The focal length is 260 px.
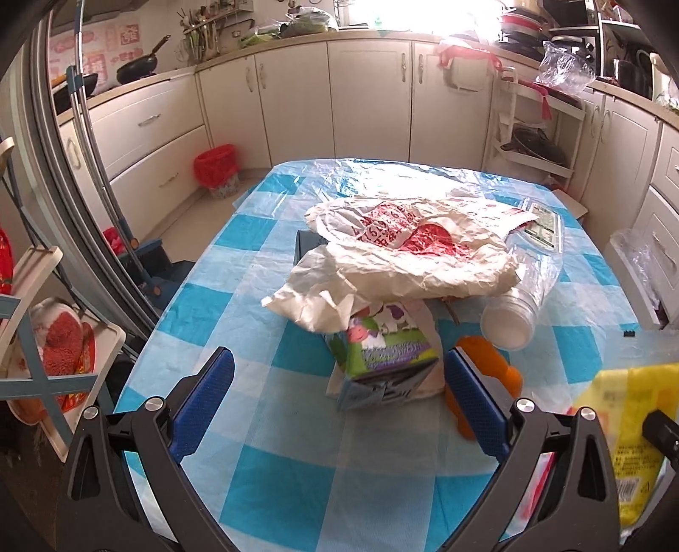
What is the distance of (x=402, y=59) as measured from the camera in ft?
2.58

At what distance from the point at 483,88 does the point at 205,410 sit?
4.192 ft

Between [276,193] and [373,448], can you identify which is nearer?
[373,448]

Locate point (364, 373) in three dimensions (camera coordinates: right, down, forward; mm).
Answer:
(11, 39, 99)

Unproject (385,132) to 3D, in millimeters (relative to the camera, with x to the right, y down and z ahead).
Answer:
(221, -655, 1054)

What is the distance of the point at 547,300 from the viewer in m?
0.18

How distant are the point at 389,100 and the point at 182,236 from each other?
43.52 inches

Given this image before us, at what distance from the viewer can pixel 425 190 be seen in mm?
319

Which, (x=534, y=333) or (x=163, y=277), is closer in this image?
(x=534, y=333)

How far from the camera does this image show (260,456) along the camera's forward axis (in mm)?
117

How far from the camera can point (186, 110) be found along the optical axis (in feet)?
3.21

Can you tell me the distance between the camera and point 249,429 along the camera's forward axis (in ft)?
0.42

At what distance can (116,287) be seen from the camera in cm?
41.2

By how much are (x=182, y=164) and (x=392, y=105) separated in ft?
3.42

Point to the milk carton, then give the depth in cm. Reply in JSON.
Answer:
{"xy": [384, 361], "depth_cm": 10.2}

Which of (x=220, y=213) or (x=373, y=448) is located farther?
(x=220, y=213)

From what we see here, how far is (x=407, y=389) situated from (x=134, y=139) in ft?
4.12

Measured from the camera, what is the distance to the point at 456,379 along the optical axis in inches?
3.70
